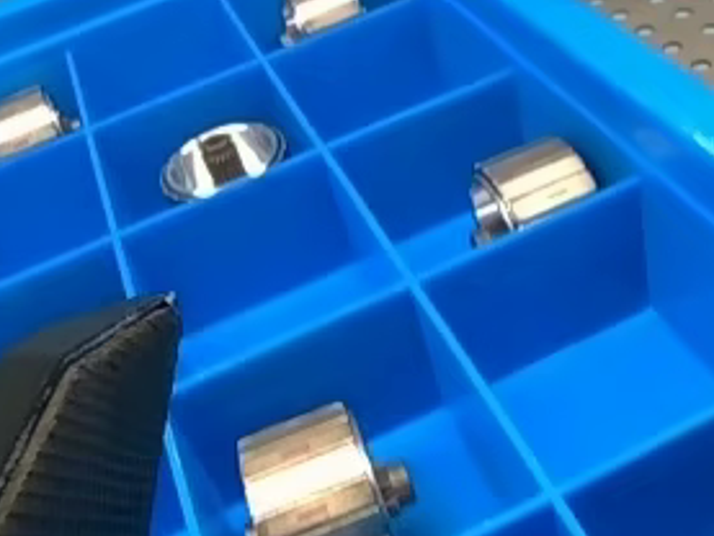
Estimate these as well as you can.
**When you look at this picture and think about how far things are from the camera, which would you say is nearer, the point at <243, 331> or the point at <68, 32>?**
point at <243, 331>

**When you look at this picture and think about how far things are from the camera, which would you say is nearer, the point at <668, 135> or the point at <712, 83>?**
point at <668, 135>

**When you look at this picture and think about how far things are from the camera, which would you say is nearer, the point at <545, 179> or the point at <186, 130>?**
point at <545, 179>

